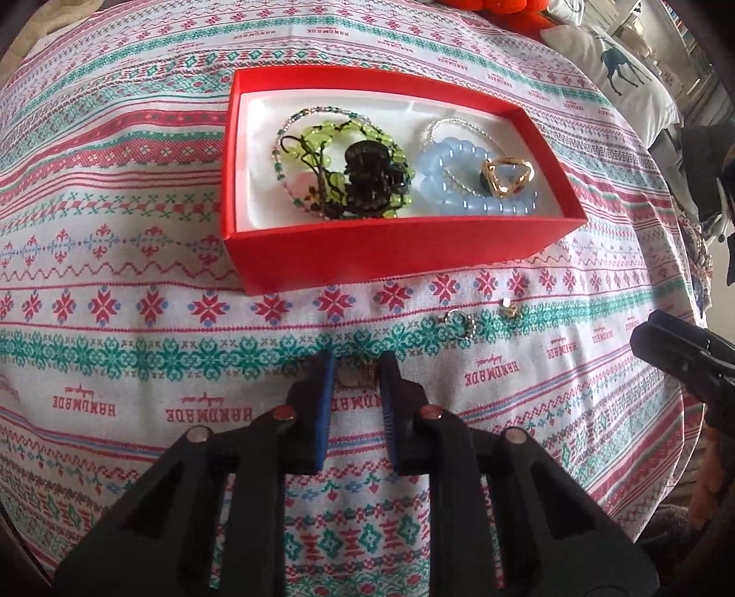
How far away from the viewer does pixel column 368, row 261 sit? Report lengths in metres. I'd estimate 0.111 metres.
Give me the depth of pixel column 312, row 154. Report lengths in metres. Estimated at 0.103 metres.
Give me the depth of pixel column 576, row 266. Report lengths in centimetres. Estimated at 17.6 centimetres.
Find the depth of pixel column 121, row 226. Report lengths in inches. 4.0 inches, roughly.
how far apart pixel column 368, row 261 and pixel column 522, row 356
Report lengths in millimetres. It's about 110 millimetres.
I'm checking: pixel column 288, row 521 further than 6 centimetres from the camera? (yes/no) Yes
